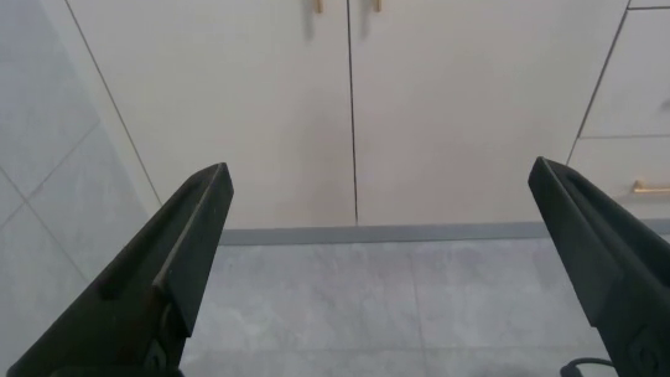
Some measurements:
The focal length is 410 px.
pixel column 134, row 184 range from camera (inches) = 31.2
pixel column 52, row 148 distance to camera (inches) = 23.1
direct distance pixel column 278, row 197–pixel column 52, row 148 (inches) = 14.9
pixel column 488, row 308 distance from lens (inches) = 32.6
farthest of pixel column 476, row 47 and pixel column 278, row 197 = pixel column 278, row 197
